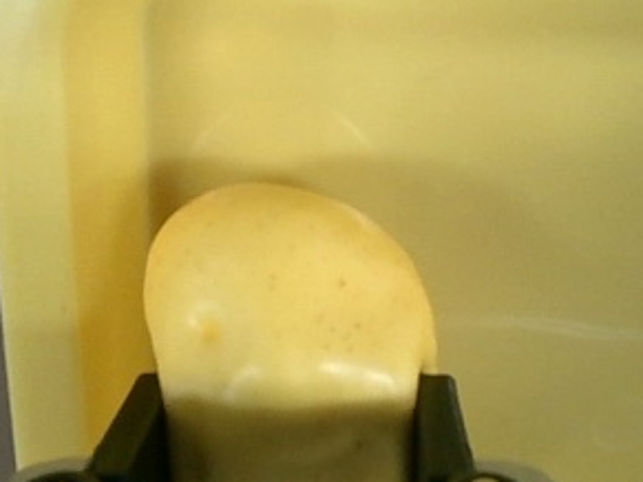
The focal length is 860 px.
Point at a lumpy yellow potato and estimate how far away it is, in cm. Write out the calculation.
Pixel: (290, 326)
Endpoints: (171, 423), (415, 401)
Span in the image = sqrt((415 - 171)^2 + (423 - 401)^2) = 245 px
True span: about 4.2 cm
Depth = focal length * true span / span in the image = 860 * 4.2 / 245 = 14.7 cm
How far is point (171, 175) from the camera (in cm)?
19.1
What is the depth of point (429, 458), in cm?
13.0
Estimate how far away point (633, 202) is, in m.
0.198
